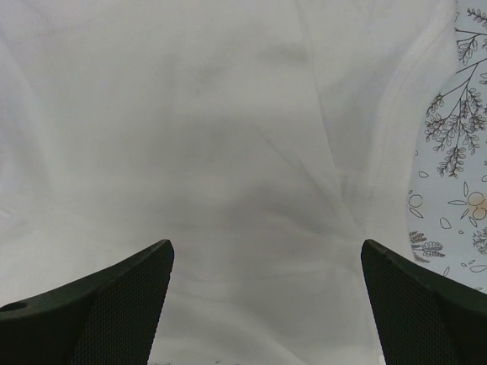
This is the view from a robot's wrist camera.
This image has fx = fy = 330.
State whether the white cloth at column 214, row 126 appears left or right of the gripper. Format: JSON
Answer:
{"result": "left"}
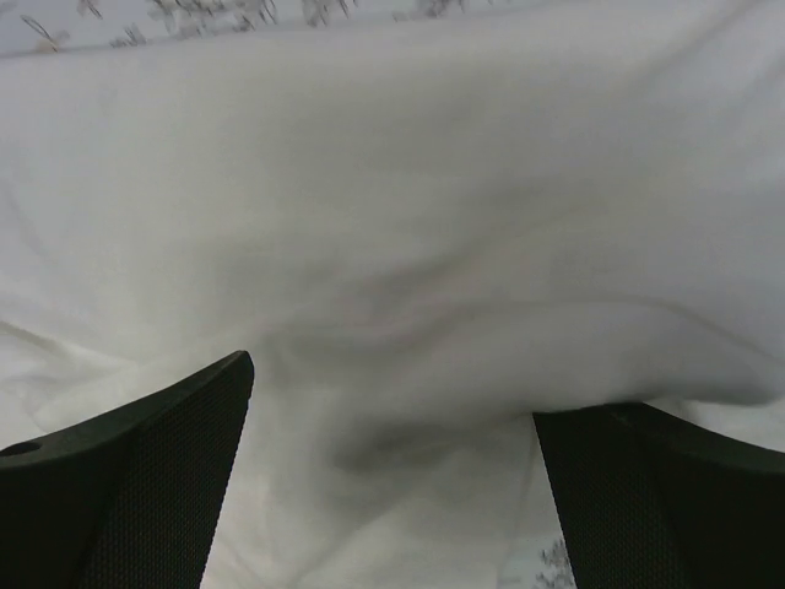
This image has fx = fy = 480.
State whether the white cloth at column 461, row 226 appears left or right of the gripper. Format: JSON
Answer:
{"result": "right"}
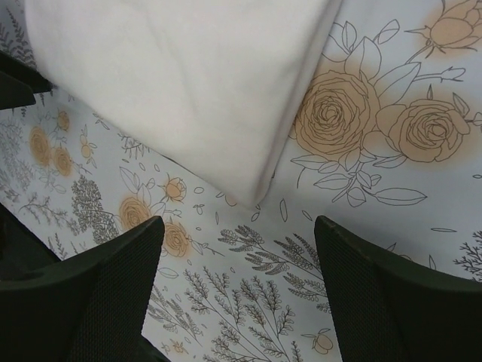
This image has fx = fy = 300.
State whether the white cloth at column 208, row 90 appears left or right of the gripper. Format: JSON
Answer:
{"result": "left"}
